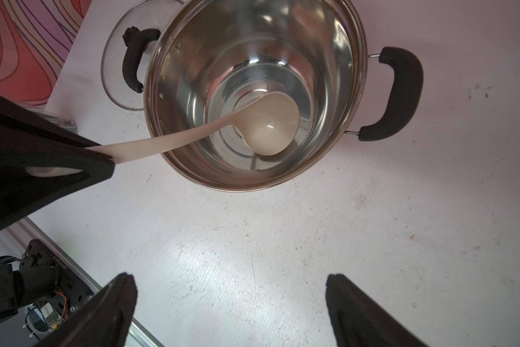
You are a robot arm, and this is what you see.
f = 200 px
> Shift needed to aim at the spoon seen at (266, 120), excluding any forward motion? Roughly is fine. Answer in a sentence.
The offset is 43 millimeters right and 24 millimeters up.
> Shift needed to aim at the round steel pot seen at (239, 47), excluding any forward motion? Roughly is fine. Answer in a sentence.
The offset is 5 millimeters right and 113 millimeters up.
> how far is the spoon seen at (266, 120) in front of gripper along the direction its pointing
Roughly is fine. Tell me briefly.
218 millimeters more.
> Ignoring left-right and up-down, how far ahead of the fingers along the gripper's axis is the round steel pot seen at (239, 47)? Roughly is fine. Tell me briefly.
About 316 millimeters, forward only.
